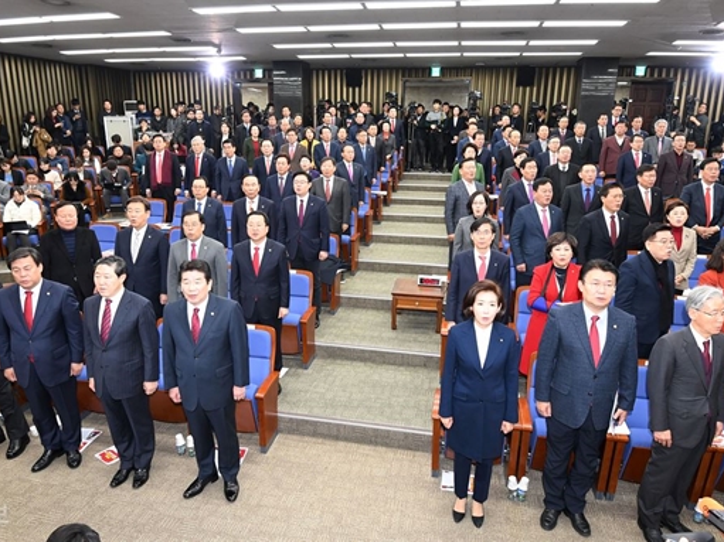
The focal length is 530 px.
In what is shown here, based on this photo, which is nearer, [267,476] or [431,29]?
[267,476]

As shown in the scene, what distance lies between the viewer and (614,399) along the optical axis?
2.76 m

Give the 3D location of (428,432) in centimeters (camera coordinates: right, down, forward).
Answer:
(48, 116, 380)

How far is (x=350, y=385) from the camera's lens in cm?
451

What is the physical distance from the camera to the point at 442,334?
4.12 meters

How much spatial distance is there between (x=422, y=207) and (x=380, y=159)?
121 centimetres

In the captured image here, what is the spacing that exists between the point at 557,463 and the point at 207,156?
617cm

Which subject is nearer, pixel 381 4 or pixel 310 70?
pixel 381 4

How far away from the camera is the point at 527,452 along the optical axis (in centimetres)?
325

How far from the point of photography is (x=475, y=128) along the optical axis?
9.04 m

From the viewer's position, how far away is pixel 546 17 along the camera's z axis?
7275 mm

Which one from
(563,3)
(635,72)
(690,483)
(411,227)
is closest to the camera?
(690,483)

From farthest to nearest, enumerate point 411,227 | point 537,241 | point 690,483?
point 411,227 → point 537,241 → point 690,483

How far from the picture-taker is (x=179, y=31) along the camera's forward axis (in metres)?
8.99

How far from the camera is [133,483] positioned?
3.47 metres

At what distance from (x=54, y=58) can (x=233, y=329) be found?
44.3 feet

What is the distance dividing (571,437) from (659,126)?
232 inches

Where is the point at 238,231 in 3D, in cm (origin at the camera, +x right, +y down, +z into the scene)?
(-121, -39, 535)

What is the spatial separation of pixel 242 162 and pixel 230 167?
19 cm

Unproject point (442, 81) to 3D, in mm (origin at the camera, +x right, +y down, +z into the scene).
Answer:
(2220, -5186, 14423)

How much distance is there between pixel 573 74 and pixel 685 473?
42.2 feet

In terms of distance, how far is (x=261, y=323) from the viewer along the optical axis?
423cm

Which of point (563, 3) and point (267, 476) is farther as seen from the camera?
point (563, 3)
